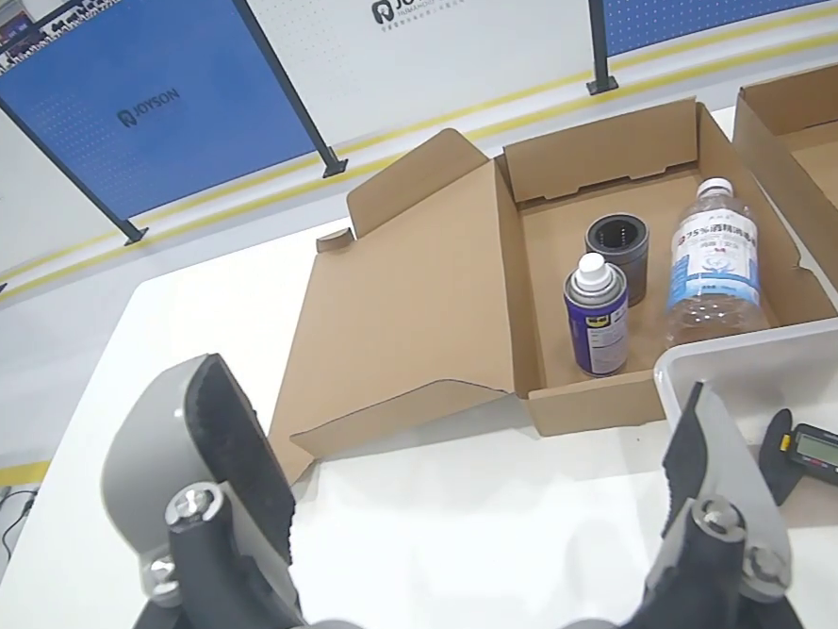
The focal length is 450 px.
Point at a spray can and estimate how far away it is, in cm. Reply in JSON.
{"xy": [598, 298], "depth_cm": 31.0}
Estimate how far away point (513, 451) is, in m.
0.37
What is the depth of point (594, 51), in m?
2.13
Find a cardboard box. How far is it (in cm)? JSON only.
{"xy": [435, 308], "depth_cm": 41.9}
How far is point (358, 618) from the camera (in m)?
0.33
